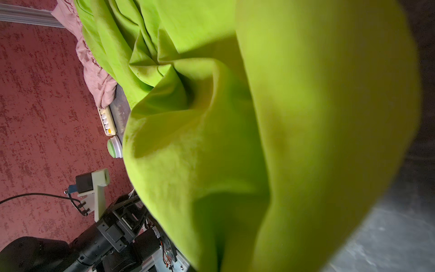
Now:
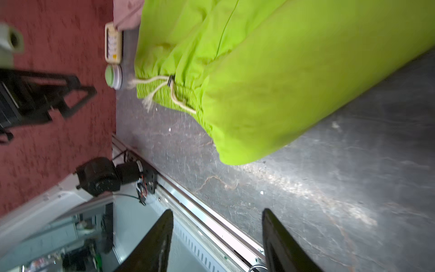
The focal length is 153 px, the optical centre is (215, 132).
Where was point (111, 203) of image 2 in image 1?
[153, 266]
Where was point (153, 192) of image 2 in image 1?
[175, 260]
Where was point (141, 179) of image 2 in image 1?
[161, 246]
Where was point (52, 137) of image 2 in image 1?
[82, 223]
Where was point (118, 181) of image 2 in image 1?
[135, 261]
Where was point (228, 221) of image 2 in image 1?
out of view
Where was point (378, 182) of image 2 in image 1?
out of view
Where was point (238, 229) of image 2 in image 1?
out of view
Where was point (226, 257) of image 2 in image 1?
out of view
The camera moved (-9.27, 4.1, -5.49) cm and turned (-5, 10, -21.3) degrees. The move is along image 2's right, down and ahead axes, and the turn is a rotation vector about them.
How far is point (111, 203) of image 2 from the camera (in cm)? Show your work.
Match in image 1: (153, 266)
Lens distortion: small, but non-square pixels can throw off triangulation
Estimated depth ≈ 71.8 cm
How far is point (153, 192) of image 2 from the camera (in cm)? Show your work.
Match in image 1: (175, 260)
Lens distortion: small, but non-square pixels can throw off triangulation
Estimated depth ≈ 43.7 cm
